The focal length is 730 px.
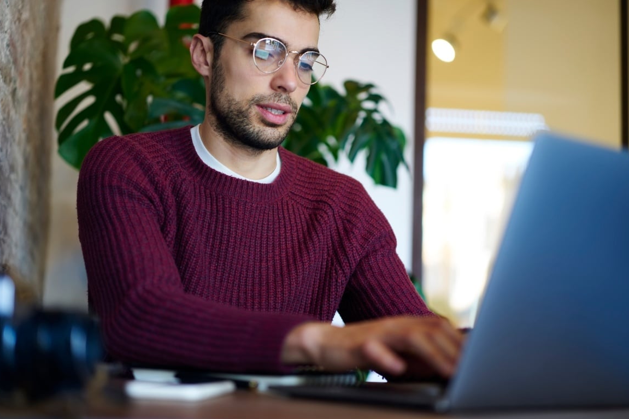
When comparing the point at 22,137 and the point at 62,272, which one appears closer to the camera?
the point at 22,137

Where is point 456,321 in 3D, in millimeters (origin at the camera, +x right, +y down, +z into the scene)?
(681, 537, 3506)

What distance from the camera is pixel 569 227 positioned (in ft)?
2.00

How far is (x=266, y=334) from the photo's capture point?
815 millimetres

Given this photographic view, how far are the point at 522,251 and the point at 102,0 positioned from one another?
2709mm

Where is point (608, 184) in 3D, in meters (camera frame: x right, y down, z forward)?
(0.26, -0.02, 0.64)

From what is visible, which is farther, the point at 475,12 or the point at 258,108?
the point at 475,12

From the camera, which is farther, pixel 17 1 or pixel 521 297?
pixel 17 1

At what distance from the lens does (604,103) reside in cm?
381

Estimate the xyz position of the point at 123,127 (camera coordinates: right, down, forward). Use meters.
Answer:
(-0.57, -0.25, 2.17)

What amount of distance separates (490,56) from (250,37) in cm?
244

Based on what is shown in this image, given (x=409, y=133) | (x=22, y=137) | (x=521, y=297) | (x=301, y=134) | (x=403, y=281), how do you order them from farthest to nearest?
1. (x=409, y=133)
2. (x=301, y=134)
3. (x=22, y=137)
4. (x=403, y=281)
5. (x=521, y=297)

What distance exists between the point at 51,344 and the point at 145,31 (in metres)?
1.73

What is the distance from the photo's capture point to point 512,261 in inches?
22.4

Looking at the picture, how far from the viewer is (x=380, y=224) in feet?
5.14

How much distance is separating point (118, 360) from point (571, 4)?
3402 millimetres

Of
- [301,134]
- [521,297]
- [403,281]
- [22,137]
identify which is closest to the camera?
[521,297]

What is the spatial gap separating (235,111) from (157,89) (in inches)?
26.4

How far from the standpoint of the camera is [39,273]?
2566 mm

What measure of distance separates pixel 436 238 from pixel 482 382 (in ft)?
9.65

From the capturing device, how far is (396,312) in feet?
4.74

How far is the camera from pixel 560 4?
3.75 m

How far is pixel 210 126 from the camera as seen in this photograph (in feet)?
5.09
